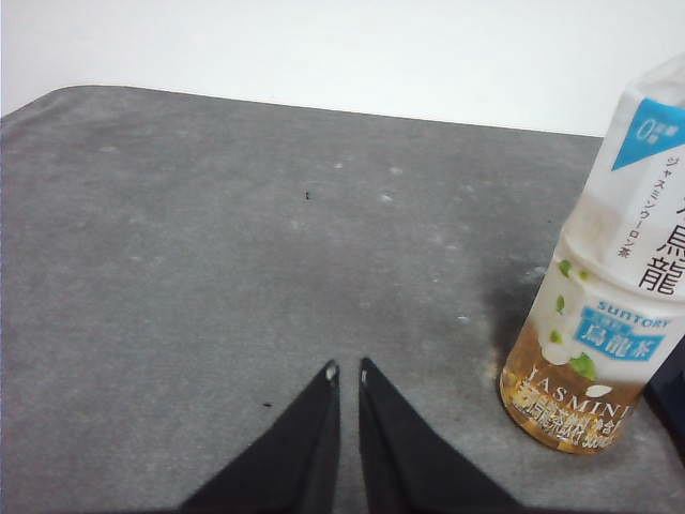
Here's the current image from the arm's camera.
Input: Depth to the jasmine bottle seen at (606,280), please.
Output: roughly 0.199 m
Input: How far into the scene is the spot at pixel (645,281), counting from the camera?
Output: roughly 0.190 m
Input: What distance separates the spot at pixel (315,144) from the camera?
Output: roughly 0.580 m
